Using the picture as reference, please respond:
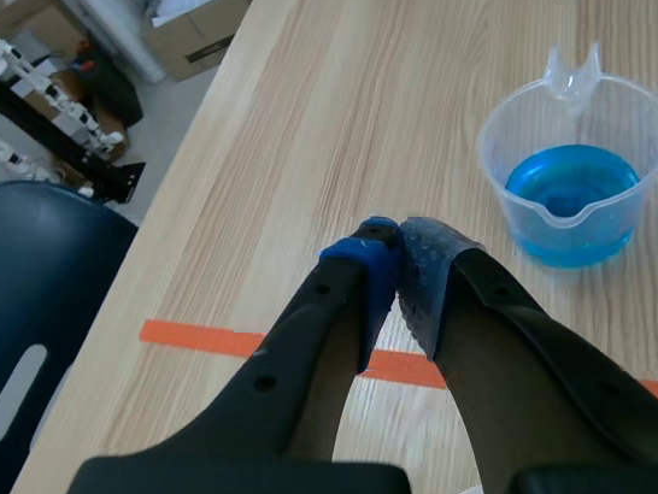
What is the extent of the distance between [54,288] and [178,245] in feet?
0.67

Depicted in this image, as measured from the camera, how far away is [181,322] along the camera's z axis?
400 mm

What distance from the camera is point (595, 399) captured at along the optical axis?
0.200 ft

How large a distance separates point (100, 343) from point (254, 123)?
0.855 feet

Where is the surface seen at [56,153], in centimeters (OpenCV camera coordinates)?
(-97.4, -33.4, 173.0)

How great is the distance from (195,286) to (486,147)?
26.9cm

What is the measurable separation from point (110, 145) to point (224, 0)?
76.2cm

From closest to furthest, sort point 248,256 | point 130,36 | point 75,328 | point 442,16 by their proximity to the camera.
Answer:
point 248,256
point 442,16
point 75,328
point 130,36

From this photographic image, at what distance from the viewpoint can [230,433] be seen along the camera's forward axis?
0.197 feet

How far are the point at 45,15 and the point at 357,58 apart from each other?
2.13 meters

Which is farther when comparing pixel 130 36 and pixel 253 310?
pixel 130 36

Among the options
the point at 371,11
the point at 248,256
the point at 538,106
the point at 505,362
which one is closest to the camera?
the point at 505,362

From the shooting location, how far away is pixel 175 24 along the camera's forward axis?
2.01 m

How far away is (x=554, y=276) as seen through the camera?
29.3 centimetres

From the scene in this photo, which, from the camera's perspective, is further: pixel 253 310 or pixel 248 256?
pixel 248 256

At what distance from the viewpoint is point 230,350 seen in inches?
14.34

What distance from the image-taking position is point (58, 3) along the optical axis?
2.10 meters

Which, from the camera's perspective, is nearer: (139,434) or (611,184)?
(611,184)

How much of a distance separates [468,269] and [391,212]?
10.94 inches

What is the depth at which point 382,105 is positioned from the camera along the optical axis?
439 mm

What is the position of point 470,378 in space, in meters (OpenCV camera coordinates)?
(0.028, 0.026, 0.094)

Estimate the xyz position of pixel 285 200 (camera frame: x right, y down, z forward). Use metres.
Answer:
(-0.039, -0.041, 0.426)

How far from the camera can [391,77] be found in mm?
455
